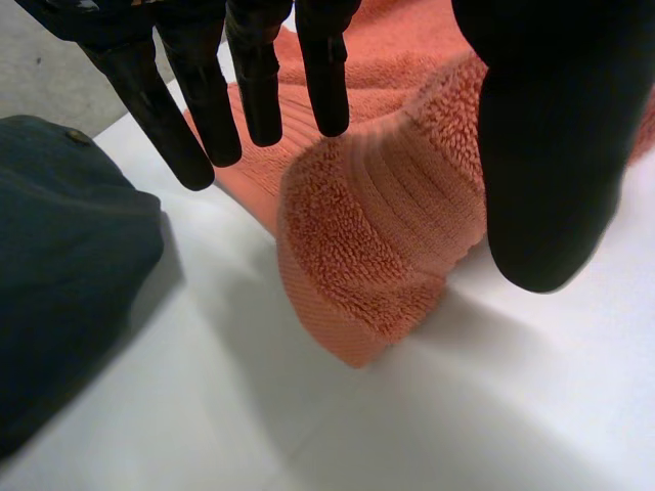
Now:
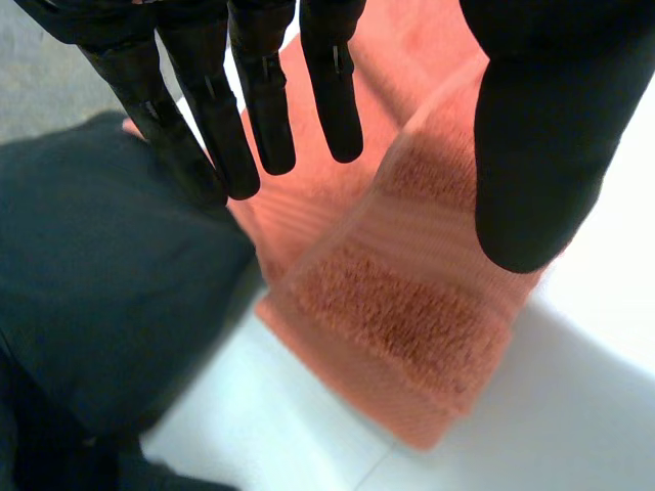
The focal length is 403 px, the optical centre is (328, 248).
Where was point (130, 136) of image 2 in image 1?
[40, 130]
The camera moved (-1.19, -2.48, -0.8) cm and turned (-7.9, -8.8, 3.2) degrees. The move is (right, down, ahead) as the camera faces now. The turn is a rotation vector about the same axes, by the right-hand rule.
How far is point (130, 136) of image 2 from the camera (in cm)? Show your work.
In image 1: (40, 130)
Lens distortion: small
With the camera's turn undone = (40, 130) rotated by (7.9, 8.8, -3.2) degrees = (107, 95)
Parallax in y = 95 - 136 = -41 px
Pixels from centre = 95 - 248 = -153 px
Depth = (focal length * move down - pixels from centre * move ahead) / parallax = (403 * (-2.48) - (-153) * (-0.8)) / (-41) = (-999.44 - 122.4) / (-41) = -1121.84 / (-41) = 27.4 cm
